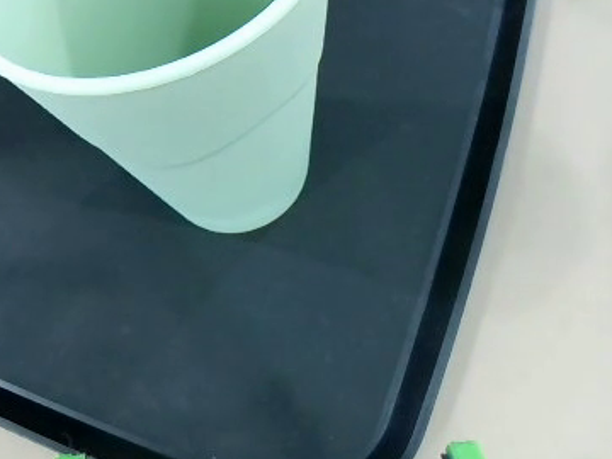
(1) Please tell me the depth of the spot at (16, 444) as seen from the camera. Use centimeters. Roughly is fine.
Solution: 25 centimeters or so.
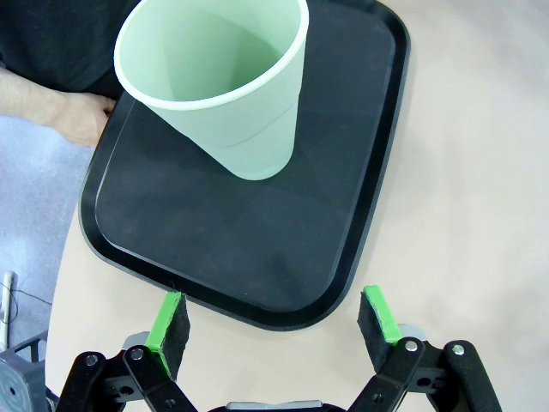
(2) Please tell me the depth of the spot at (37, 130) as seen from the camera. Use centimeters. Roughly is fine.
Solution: 129 centimeters or so.
